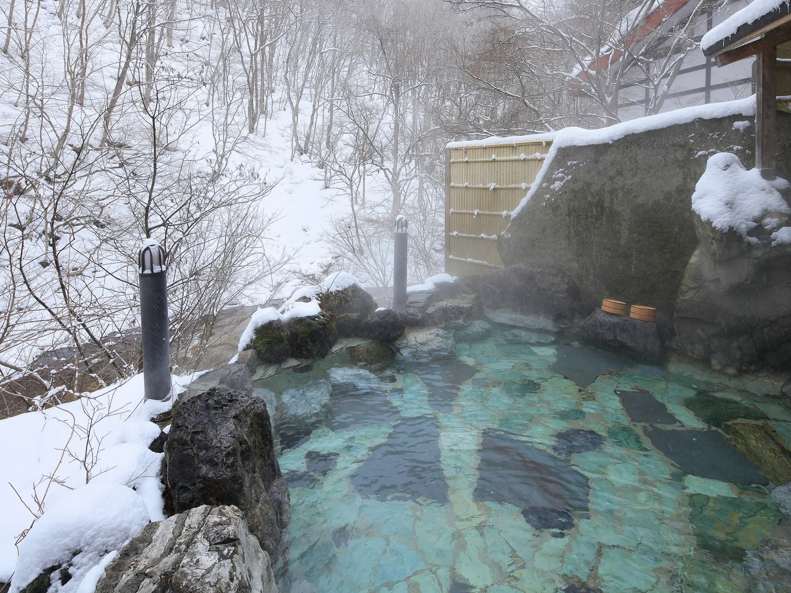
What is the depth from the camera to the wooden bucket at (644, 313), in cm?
601.6
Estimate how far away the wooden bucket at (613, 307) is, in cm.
639.8
